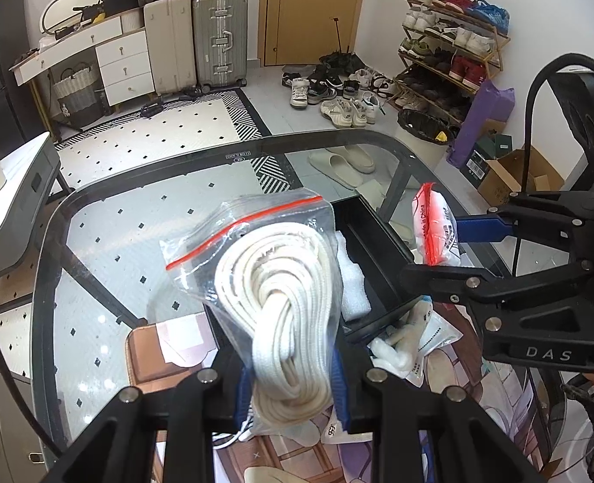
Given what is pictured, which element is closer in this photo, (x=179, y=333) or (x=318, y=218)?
(x=318, y=218)

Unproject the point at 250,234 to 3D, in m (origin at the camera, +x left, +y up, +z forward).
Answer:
(0.018, 0.003, 0.104)

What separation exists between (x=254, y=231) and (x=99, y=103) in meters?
2.046

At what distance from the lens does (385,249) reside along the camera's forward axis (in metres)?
0.246

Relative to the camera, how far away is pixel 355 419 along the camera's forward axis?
0.062 metres

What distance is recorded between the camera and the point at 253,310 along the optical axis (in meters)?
0.094

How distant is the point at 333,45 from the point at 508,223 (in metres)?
2.580

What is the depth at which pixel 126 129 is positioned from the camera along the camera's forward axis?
1253 millimetres

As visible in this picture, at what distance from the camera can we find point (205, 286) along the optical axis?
0.307 feet

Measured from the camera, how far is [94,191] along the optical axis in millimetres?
360

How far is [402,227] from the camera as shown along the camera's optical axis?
2.942 ft

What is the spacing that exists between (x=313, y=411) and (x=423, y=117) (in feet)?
3.965

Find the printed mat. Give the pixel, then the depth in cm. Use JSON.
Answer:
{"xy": [295, 479], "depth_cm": 15.9}

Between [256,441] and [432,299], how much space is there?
7.25 inches

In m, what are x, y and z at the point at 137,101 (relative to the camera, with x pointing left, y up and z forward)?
(1.100, 0.996, 1.423)

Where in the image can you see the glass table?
[100,246]

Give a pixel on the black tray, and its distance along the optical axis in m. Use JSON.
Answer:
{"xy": [381, 267], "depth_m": 0.261}

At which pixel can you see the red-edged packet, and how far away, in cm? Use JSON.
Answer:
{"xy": [432, 232], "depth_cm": 12.4}

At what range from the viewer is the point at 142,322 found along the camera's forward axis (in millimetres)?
608

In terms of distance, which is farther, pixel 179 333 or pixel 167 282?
pixel 167 282
